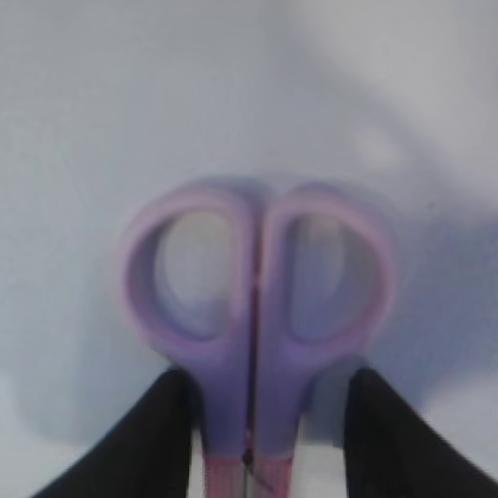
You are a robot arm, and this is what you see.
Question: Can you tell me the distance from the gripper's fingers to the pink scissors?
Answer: 1.5 cm

